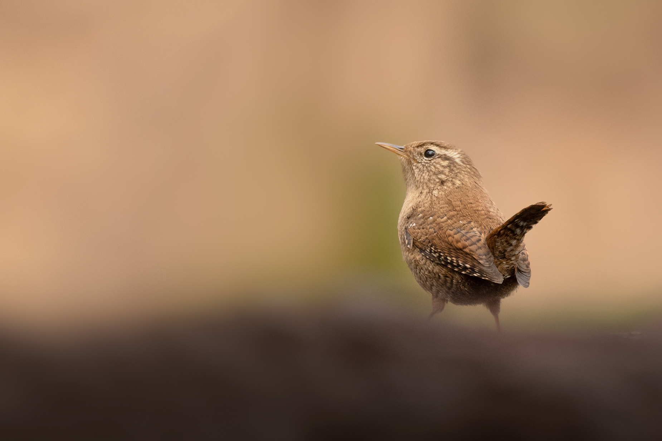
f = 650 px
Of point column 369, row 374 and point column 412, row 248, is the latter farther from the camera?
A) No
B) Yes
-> B
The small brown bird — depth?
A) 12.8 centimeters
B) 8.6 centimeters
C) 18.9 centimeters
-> C
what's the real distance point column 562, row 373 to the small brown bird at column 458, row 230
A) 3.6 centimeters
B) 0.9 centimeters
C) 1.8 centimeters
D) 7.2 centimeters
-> D
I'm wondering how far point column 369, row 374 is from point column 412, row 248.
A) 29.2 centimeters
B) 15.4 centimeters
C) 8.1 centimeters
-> C
